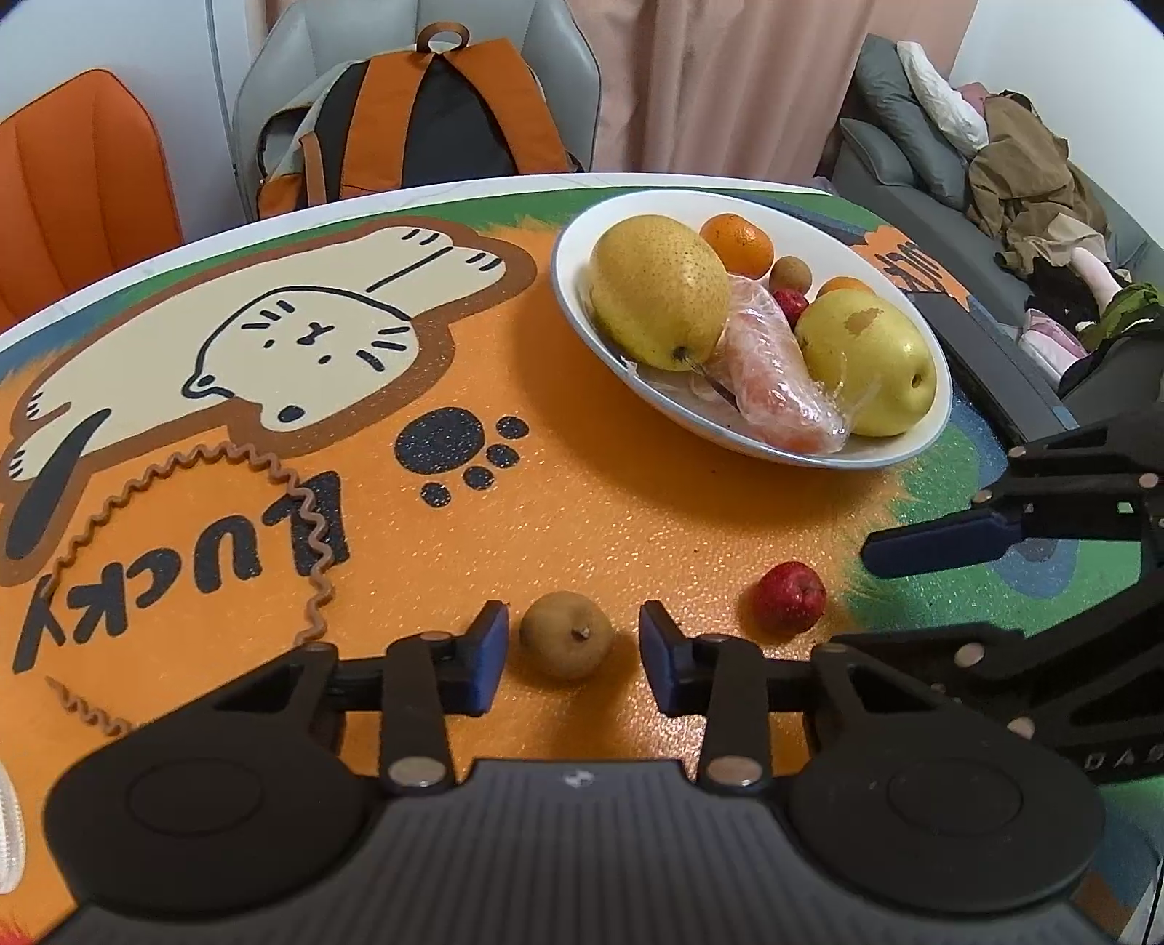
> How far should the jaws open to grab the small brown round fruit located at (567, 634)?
2.7 cm.
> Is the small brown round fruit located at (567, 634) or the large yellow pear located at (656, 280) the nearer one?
The small brown round fruit.
